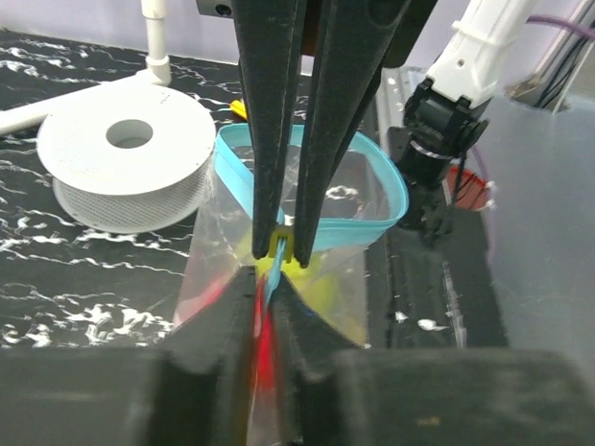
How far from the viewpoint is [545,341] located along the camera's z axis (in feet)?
1.498

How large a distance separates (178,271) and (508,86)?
69.9cm

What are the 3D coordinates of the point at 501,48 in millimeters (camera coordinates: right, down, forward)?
(200, -172, 423)

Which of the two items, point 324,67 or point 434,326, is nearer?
point 324,67

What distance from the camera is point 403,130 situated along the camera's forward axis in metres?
0.642

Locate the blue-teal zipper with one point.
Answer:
(344,235)

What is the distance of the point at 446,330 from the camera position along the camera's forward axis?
44.8 cm

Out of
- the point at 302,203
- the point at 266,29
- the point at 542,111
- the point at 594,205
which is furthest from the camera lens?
the point at 542,111

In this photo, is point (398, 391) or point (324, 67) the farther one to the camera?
point (324, 67)

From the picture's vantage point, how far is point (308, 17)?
0.103 metres

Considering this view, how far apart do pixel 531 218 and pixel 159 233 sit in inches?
19.16

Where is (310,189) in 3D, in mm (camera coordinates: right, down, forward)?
(3, -9, 119)

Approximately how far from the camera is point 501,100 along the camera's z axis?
767 millimetres

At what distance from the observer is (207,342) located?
0.079 meters

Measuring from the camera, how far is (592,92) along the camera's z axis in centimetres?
83.4

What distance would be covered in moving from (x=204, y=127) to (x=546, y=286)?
0.448m

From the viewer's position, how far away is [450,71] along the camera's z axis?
0.454 metres

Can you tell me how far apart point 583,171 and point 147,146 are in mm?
645
